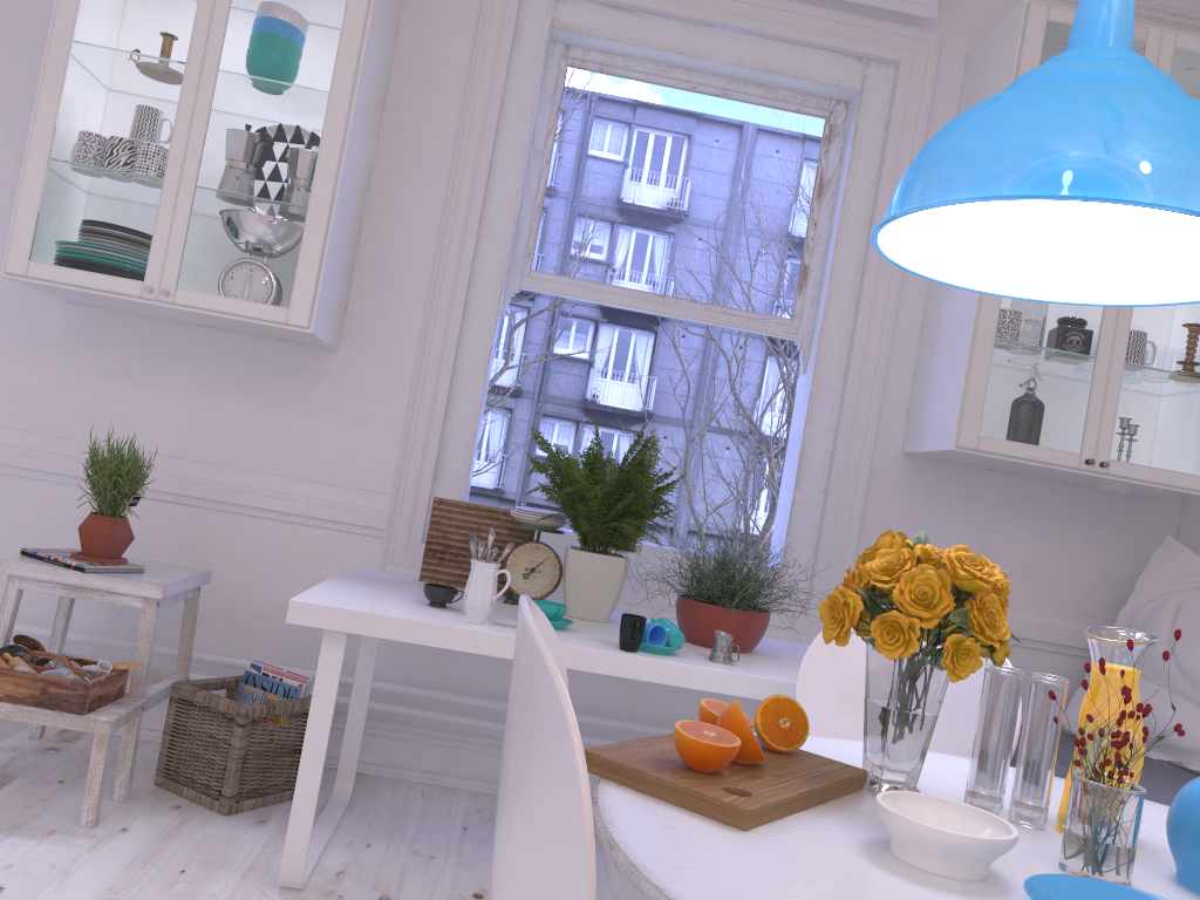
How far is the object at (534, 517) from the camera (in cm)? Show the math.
Opposite edges: (510, 513), (566, 522)
Real span ≈ 15.5 cm
Apparent span = sqrt((566 - 510)^2 + (522 - 513)^2) = 57 px
Focal length ≈ 1040 px
Distance from the camera = focal length * real span / apparent span = 1040 * 15.5 / 57 = 282.8 cm
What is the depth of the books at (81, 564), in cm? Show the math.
Opposite edges: (20, 549), (142, 571)
Real span ≈ 32.0 cm
Apparent span = sqrt((142 - 20)^2 + (571 - 549)^2) = 124 px
Distance from the camera = focal length * real span / apparent span = 1040 * 32.0 / 124 = 268.4 cm
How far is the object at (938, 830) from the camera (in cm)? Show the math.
Opposite edges: (875, 807), (1017, 842)
Real span ≈ 15.5 cm
Apparent span = sqrt((1017 - 875)^2 + (842 - 807)^2) = 146 px
Distance from the camera = focal length * real span / apparent span = 1040 * 15.5 / 146 = 110.4 cm
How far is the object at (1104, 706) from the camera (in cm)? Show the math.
Opposite edges: (1093, 626), (1061, 831)
Real span ≈ 26.9 cm
Apparent span = sqrt((1093 - 1061)^2 + (831 - 626)^2) = 207 px
Distance from the camera = focal length * real span / apparent span = 1040 * 26.9 / 207 = 135.1 cm
